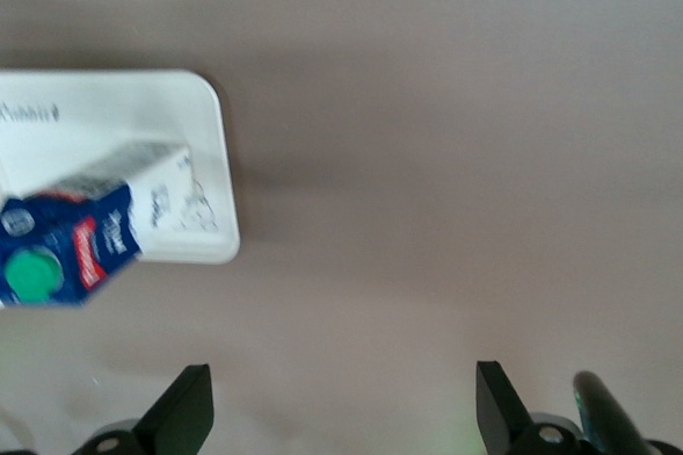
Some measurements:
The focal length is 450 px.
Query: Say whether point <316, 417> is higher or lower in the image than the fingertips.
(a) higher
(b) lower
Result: b
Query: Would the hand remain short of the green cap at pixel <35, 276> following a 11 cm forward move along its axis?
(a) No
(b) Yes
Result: b
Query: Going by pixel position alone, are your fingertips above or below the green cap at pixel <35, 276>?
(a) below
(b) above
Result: a
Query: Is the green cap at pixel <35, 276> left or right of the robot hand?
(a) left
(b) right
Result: a
